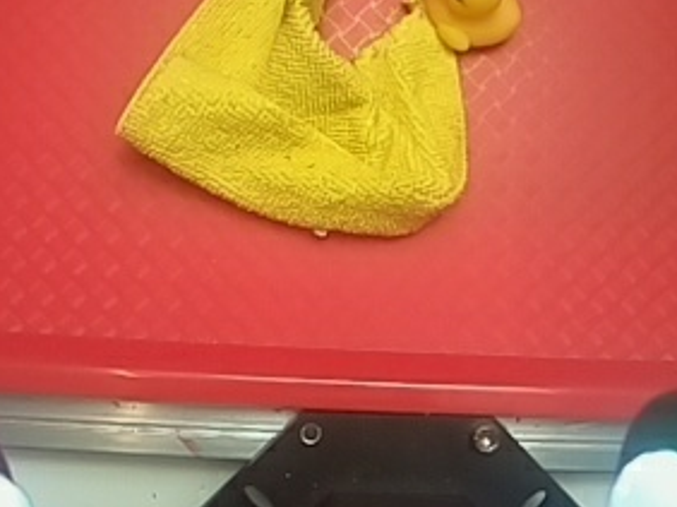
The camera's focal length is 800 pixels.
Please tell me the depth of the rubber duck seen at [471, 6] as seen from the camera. around 28.6 centimetres
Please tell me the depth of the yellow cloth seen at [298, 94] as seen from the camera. around 28.6 centimetres
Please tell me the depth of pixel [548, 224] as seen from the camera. around 30.4 centimetres
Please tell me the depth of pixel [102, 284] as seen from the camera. around 29.5 centimetres
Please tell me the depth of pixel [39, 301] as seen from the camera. around 29.4 centimetres
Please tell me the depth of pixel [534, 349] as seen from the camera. around 30.3 centimetres
